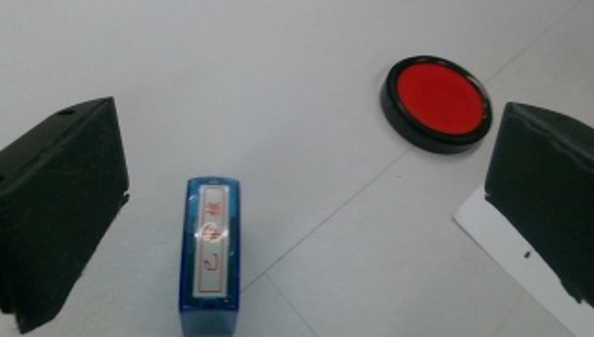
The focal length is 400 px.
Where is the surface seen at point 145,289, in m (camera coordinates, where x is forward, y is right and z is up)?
(0.171, -0.065, -0.052)

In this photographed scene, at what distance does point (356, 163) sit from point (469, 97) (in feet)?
0.294

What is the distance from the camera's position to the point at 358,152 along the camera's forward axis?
23.0 cm

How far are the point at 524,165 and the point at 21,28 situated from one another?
0.264m

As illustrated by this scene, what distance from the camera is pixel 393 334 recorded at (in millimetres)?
184

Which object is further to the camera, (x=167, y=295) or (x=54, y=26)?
(x=54, y=26)

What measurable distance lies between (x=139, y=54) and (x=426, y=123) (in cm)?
17.4

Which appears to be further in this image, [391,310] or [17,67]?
[17,67]

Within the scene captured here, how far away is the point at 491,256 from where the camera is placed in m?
0.215

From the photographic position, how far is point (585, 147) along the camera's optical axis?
2.87 inches

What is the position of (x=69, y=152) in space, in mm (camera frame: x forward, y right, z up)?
(72, -42, 3)

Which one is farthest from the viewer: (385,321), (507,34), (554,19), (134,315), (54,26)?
(554,19)

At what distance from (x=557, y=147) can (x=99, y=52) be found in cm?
23.3

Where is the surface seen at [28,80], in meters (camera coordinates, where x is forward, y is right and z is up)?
(0.209, -0.146, 0.048)

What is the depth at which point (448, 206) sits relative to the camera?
224 millimetres

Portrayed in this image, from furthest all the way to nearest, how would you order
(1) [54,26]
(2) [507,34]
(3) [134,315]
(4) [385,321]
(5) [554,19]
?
1. (5) [554,19]
2. (2) [507,34]
3. (1) [54,26]
4. (4) [385,321]
5. (3) [134,315]

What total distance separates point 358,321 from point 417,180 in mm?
86

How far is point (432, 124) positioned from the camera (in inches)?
9.30

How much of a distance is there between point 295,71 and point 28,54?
0.154 meters

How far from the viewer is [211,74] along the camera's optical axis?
0.237 metres

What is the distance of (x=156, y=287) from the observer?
172 millimetres

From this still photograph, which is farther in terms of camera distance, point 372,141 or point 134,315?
point 372,141

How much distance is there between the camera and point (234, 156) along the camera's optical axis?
0.212 metres
